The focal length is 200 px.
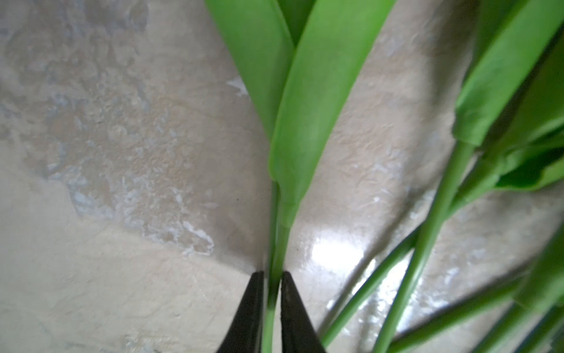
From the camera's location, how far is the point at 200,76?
3.05 inches

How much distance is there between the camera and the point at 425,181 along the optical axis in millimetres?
81

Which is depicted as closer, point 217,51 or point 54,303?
point 217,51

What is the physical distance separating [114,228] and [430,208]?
143 millimetres

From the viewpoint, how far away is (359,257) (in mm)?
93

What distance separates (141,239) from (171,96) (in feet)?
0.23

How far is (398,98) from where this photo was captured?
0.07 metres

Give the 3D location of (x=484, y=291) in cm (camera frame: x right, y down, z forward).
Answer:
(10.1, 5.3, 9.3)

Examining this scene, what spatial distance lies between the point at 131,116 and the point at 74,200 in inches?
2.13

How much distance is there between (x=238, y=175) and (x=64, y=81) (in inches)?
3.20

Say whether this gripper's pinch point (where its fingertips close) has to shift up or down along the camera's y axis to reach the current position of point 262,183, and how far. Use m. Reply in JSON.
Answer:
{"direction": "up", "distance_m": 0.046}

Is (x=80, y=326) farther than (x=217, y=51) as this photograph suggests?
Yes

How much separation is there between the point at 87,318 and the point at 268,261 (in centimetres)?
12.1

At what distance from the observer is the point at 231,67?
0.248ft

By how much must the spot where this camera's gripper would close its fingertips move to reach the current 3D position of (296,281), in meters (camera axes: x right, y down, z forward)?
(0.014, 0.001, 0.006)

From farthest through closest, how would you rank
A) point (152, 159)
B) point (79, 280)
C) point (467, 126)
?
point (79, 280) → point (152, 159) → point (467, 126)

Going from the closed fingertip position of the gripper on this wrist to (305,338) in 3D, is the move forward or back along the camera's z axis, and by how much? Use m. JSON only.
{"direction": "back", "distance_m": 0.033}

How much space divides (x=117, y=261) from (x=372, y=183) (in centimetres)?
13.3

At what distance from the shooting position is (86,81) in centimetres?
8.2

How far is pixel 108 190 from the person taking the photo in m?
0.10

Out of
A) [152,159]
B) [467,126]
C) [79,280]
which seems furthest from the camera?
[79,280]

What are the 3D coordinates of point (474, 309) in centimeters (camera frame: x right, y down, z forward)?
(9.7, 6.1, 9.4)

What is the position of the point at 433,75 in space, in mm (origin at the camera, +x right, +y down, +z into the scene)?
(58, -32, 70)

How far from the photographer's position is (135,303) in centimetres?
11.4

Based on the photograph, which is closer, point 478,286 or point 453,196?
point 453,196

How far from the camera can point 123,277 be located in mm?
109

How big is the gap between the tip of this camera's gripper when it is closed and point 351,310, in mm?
42
